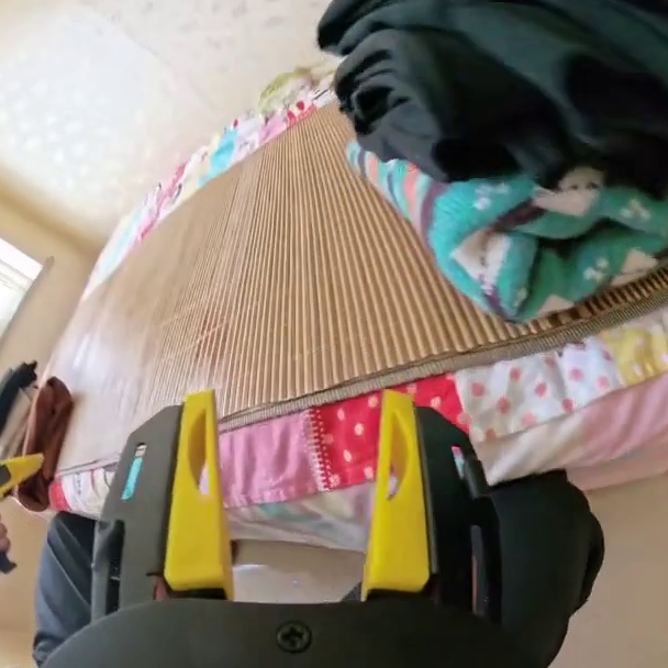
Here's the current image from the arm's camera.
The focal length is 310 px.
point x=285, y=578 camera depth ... 87.0 cm
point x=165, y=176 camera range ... 175.4 cm
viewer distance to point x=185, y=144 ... 161.7 cm
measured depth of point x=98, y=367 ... 68.9 cm
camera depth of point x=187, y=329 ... 51.6 cm
